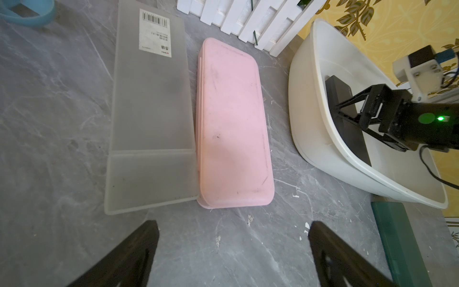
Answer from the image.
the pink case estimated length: 19.7 cm.
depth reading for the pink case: 16.4 cm.
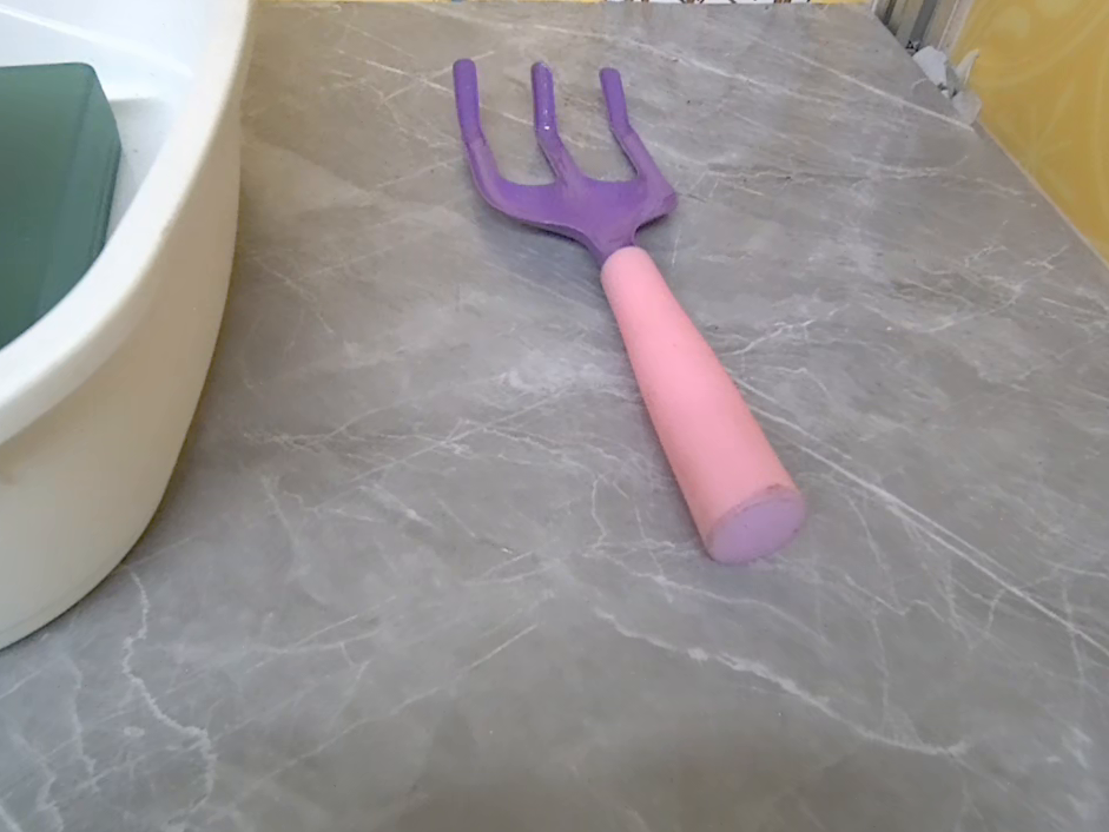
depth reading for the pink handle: 19.1 cm.
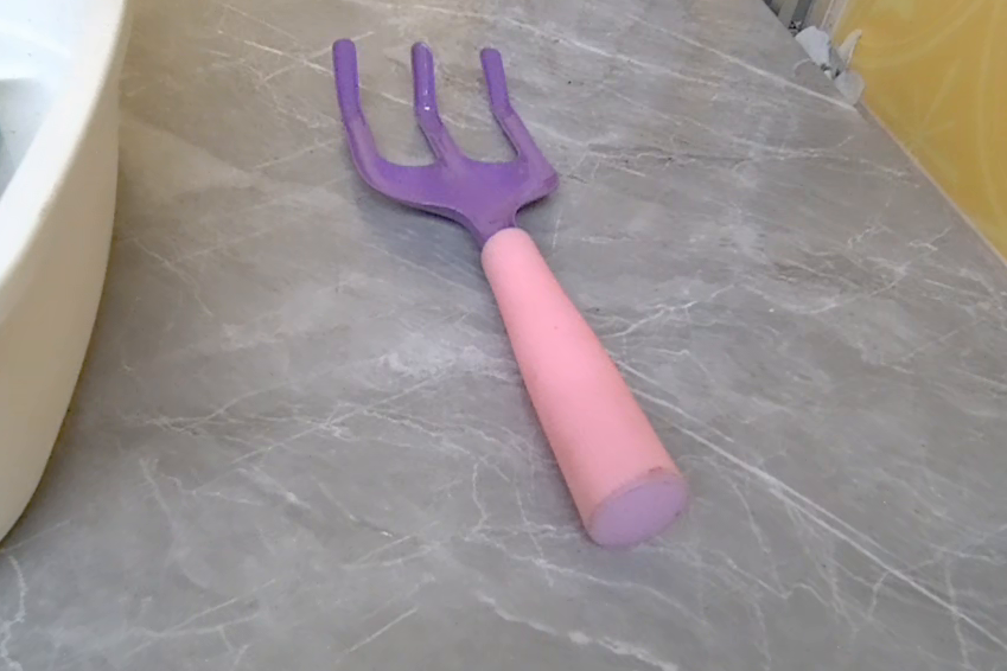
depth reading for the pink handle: 19.1 cm.
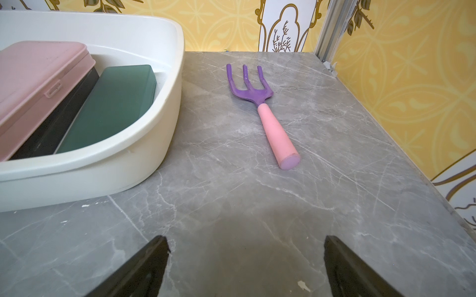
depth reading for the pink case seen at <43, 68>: 19.6 cm.
